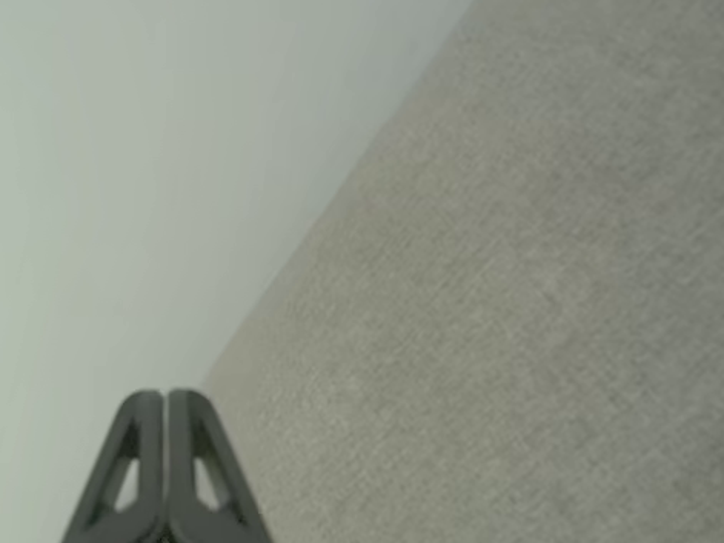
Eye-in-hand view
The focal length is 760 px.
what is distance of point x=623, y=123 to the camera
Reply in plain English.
Looking through the camera, point x=623, y=123 is about 26.8 centimetres away.
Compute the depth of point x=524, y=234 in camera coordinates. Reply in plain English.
The distance between the lens and point x=524, y=234 is 27.7 centimetres.
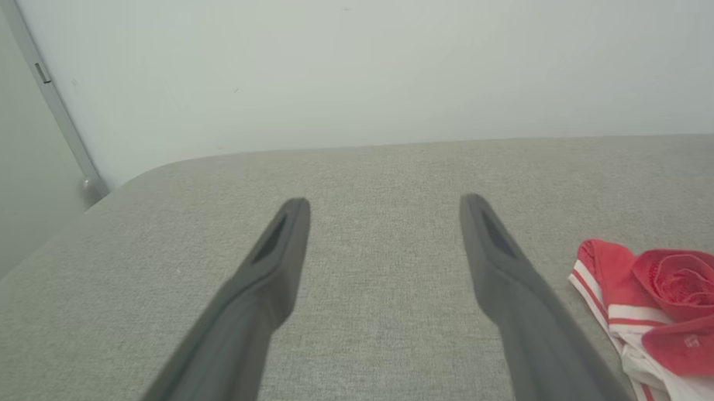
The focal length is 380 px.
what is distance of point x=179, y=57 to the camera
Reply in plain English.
Looking through the camera, point x=179, y=57 is about 68.5 centimetres away.
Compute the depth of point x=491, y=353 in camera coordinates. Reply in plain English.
The distance between the lens and point x=491, y=353 is 22.0 centimetres.
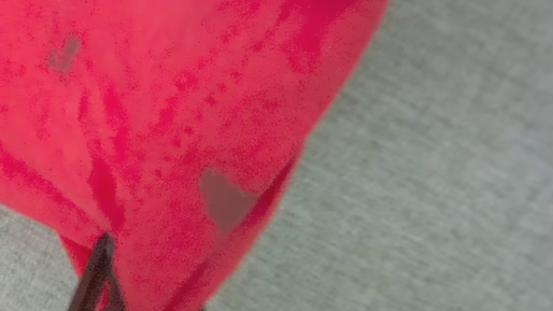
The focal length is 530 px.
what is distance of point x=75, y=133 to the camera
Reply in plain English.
Looking through the camera, point x=75, y=133 is about 10.7 centimetres away.
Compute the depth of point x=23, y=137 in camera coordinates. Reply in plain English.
The distance between the lens and point x=23, y=137 is 10.8 centimetres.
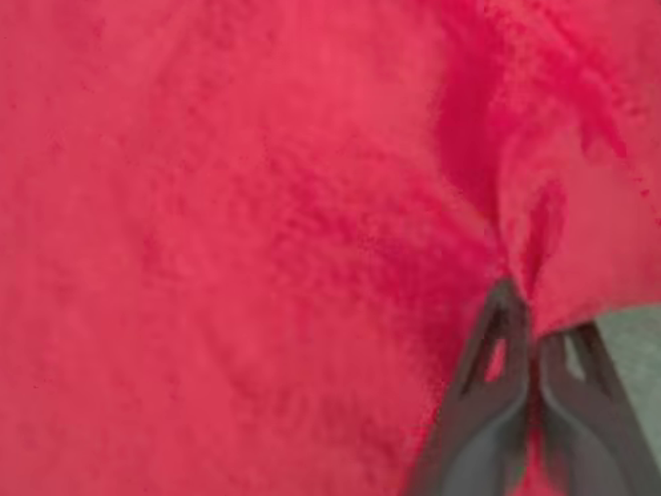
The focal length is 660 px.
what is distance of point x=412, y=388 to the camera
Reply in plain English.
Looking through the camera, point x=412, y=388 is about 11.3 centimetres away.
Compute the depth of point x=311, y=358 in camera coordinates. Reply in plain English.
The distance between the lens and point x=311, y=358 is 11.8 centimetres.
